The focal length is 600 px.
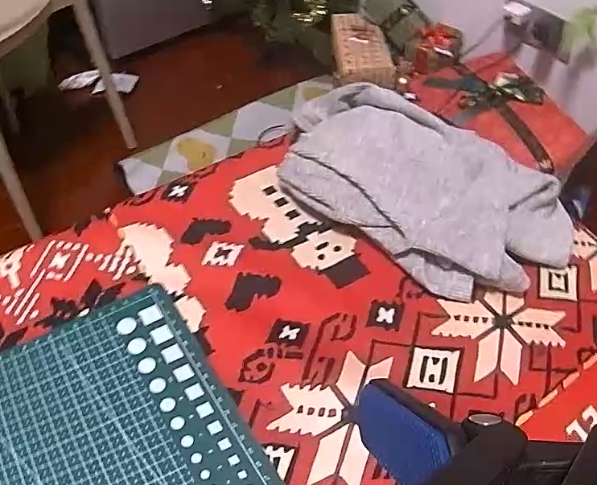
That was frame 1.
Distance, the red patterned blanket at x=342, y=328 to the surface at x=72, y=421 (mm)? About 188 millimetres
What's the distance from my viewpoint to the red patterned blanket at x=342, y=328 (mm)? About 402 millimetres
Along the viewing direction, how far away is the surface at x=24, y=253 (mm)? About 453 millimetres
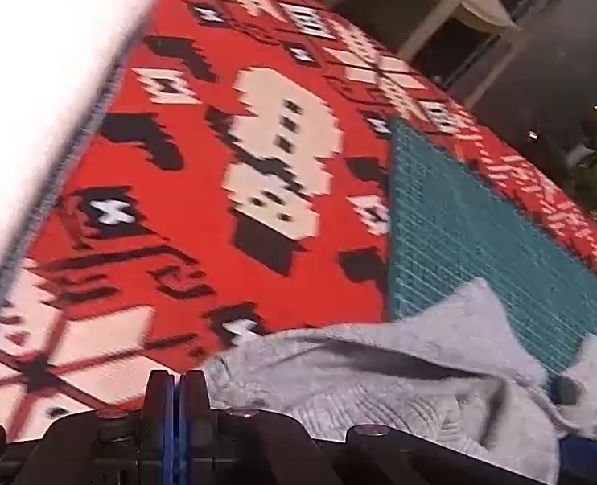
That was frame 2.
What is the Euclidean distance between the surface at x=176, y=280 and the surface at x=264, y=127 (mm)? About 117 millimetres
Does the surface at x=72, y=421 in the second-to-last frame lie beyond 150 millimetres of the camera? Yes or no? Yes
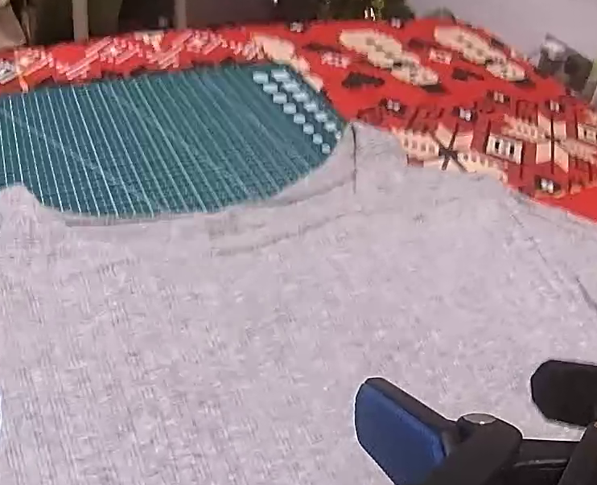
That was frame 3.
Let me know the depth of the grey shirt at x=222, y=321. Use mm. About 267 millimetres
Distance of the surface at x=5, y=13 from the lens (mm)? About 1493 millimetres
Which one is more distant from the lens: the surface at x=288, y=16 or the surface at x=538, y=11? The surface at x=288, y=16
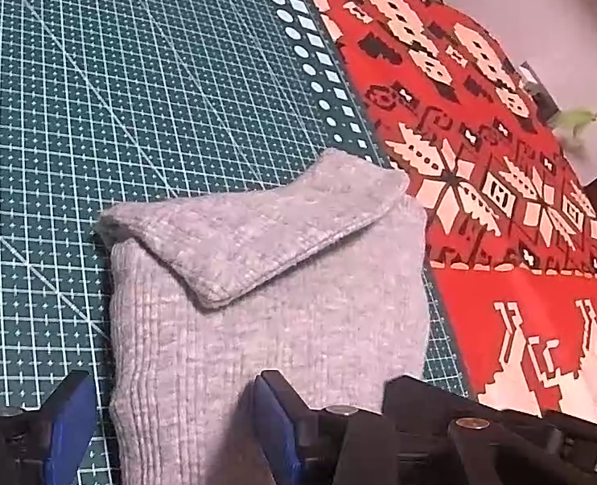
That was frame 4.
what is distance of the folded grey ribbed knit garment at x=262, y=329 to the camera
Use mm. About 179 millimetres
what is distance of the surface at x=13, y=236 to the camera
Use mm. About 187 millimetres
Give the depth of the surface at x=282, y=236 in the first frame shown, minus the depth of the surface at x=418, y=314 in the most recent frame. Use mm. 237 millimetres
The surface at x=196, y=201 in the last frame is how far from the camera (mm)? About 194 millimetres
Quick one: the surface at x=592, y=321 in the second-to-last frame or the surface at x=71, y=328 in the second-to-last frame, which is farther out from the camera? The surface at x=592, y=321 in the second-to-last frame
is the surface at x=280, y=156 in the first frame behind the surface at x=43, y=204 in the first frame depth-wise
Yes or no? No
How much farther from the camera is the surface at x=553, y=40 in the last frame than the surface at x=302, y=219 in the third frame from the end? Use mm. 944 millimetres
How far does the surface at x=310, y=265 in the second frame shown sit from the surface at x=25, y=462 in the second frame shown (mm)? About 198 millimetres
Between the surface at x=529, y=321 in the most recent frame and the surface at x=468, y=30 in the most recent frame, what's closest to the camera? The surface at x=529, y=321 in the most recent frame
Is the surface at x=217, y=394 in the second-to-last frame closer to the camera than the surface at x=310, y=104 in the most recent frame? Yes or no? Yes
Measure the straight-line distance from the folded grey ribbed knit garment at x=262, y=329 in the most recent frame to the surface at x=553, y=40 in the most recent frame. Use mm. About 1307 millimetres
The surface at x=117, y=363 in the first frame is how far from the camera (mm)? About 382 millimetres
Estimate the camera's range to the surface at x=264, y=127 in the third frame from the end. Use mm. About 309 millimetres
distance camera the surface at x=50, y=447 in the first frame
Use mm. About 336 millimetres
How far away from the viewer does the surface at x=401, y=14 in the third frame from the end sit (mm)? About 1529 millimetres
